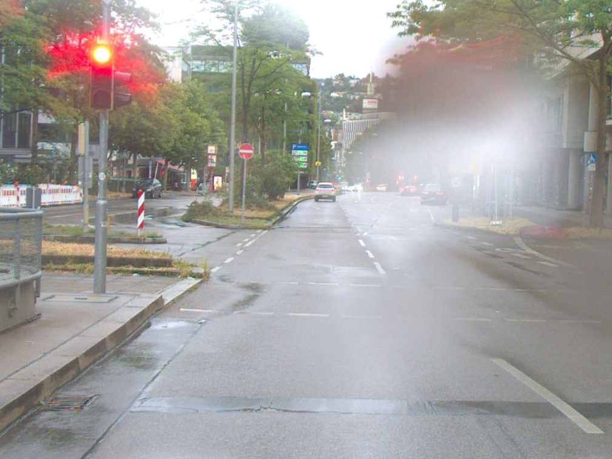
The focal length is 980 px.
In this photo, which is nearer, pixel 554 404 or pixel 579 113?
pixel 554 404

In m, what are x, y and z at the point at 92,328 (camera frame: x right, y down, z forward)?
(-2.13, 0.94, 9.94)

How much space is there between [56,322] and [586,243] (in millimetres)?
24157

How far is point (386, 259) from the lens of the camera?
22.6 meters

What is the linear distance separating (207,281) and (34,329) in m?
7.19

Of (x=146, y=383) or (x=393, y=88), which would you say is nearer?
(x=146, y=383)

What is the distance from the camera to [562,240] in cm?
3296

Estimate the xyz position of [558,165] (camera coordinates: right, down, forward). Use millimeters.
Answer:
(19066, -4585, 72886)

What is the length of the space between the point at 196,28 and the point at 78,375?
4195cm

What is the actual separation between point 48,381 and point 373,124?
3484cm

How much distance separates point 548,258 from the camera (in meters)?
25.0

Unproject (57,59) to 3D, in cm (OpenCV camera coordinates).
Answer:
(-1566, -1027, 6238)

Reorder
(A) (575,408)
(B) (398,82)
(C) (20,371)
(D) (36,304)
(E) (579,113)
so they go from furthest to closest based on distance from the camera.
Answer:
(E) (579,113)
(B) (398,82)
(D) (36,304)
(C) (20,371)
(A) (575,408)

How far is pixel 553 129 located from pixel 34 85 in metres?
34.5

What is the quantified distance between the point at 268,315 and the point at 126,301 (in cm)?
177

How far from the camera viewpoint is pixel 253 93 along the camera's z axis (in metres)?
57.8

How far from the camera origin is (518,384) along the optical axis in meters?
8.10

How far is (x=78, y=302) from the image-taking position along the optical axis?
39.1 ft

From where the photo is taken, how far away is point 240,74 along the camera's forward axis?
50.6m

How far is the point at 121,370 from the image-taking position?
8704mm

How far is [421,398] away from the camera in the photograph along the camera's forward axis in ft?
24.9

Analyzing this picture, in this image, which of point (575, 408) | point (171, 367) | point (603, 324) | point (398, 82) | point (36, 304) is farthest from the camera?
point (398, 82)

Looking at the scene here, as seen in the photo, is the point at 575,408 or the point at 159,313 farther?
the point at 159,313
